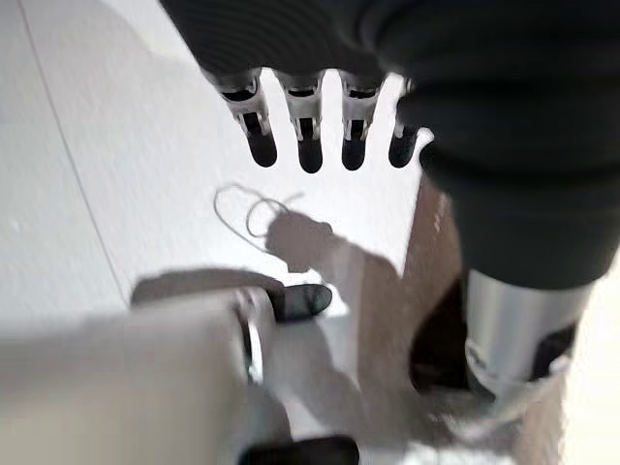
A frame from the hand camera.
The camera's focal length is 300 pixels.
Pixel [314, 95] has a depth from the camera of fourteen centimetres.
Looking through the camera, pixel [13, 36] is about fifty-three centimetres away.
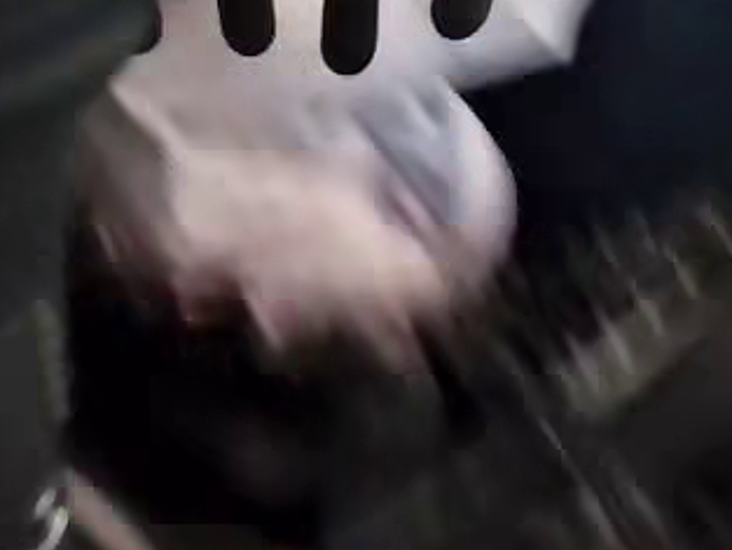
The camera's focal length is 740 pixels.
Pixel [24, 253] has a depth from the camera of nine centimetres.
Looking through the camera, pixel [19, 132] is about seven centimetres away.
